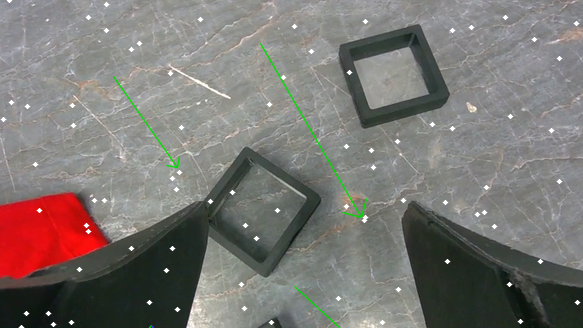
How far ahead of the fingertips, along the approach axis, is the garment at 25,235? ~3.7 centimeters
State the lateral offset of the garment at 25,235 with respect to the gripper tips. Left 20.6 centimeters
